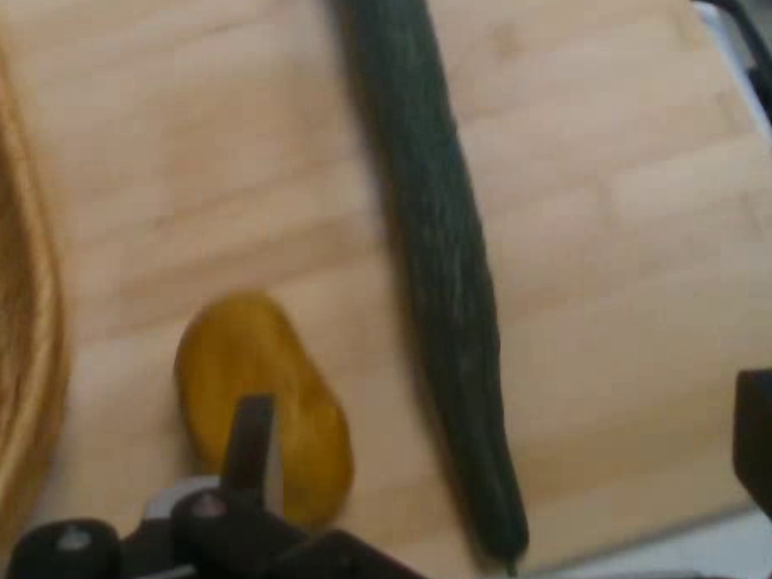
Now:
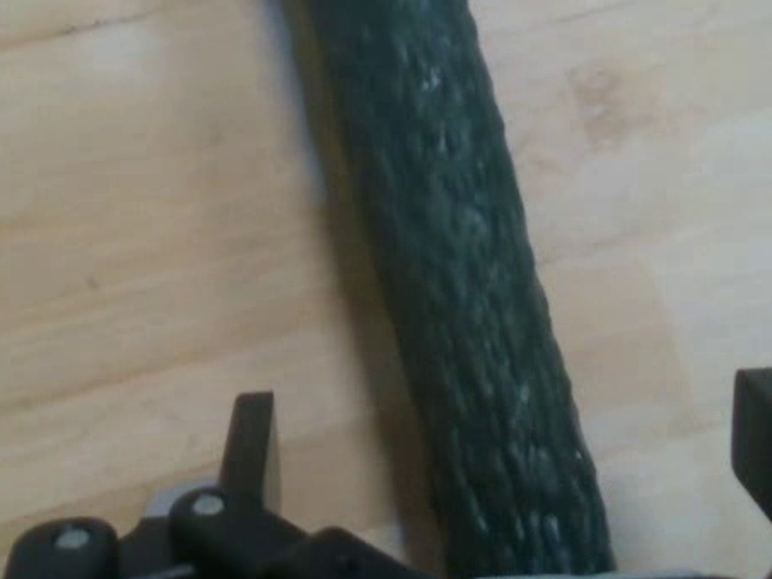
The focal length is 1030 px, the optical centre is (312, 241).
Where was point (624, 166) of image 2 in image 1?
[515, 71]
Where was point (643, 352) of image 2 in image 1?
[520, 162]
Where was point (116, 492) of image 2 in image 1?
[249, 241]
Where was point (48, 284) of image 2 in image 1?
[215, 149]
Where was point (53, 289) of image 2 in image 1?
[218, 152]
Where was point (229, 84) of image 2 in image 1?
[305, 47]
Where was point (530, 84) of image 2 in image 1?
[466, 34]
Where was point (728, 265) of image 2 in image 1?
[569, 116]
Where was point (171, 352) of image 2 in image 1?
[276, 177]
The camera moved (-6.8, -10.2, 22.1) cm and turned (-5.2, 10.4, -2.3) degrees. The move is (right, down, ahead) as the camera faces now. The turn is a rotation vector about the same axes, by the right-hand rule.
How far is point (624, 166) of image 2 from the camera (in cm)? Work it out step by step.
Same point in image 1: (515, 71)
Lens distortion: small
With the camera's turn undone = (515, 71) rotated by (5.2, -10.4, 2.3) degrees = (336, -18)
Parallax in x = 336 - 624 = -288 px
Pixels from centre = 336 - 312 = 24 px
Depth = (focal length * move right - pixels from centre * move ahead) / parallax = (1030 * (-6.8) - 24 * 22.1) / (-288) = (-7004 - 530.4) / (-288) = -7534.4 / (-288) = 26.2 cm
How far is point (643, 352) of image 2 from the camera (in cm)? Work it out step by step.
Same point in image 1: (520, 162)
Lens distortion: small
With the camera's turn undone = (520, 162) rotated by (5.2, -10.4, 2.3) degrees = (336, 74)
Parallax in x = 336 - 643 = -307 px
Pixels from centre = 336 - 312 = 24 px
Depth = (focal length * move right - pixels from centre * move ahead) / parallax = (1030 * (-6.8) - 24 * 22.1) / (-307) = (-7004 - 530.4) / (-307) = -7534.4 / (-307) = 24.5 cm
